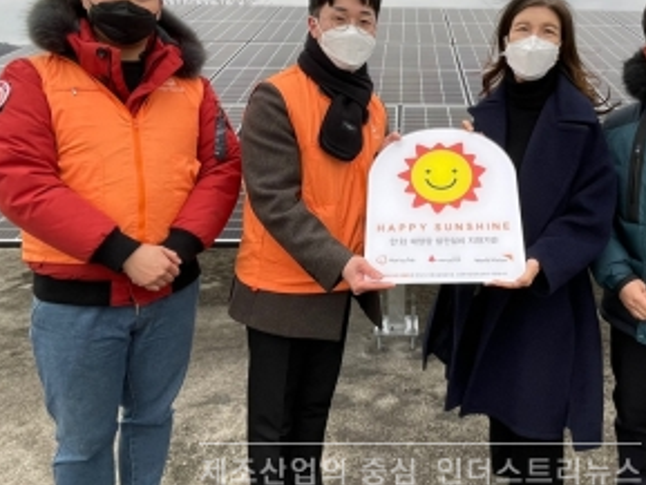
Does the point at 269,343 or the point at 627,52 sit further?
the point at 627,52

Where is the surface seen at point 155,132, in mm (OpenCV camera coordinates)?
(-568, -401, 2041)

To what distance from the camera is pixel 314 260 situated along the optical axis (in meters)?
2.01

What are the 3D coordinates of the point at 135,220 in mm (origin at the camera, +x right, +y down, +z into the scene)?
(-622, -96, 2049)

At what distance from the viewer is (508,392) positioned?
7.23ft

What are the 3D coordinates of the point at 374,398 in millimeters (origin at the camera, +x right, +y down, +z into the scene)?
(389, 1045, 3930)

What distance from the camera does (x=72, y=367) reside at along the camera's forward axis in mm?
2118

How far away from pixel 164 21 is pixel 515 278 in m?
1.66

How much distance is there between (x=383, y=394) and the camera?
13.0 feet

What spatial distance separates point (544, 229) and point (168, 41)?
5.22 ft

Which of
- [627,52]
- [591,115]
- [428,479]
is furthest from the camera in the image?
[627,52]

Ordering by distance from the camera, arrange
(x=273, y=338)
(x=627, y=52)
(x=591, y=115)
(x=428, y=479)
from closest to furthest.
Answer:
1. (x=591, y=115)
2. (x=273, y=338)
3. (x=428, y=479)
4. (x=627, y=52)

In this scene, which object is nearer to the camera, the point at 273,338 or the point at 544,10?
the point at 544,10

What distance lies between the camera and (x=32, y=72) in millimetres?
1965

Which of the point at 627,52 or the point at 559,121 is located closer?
the point at 559,121

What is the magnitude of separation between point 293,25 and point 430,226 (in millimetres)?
7109

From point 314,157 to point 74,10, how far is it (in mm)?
971

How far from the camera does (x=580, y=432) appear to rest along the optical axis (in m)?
2.18

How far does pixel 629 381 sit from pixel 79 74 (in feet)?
7.87

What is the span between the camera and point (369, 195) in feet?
6.63

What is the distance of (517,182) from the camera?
1.97 m

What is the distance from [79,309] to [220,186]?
0.61m

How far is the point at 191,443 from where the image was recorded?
12.0 feet
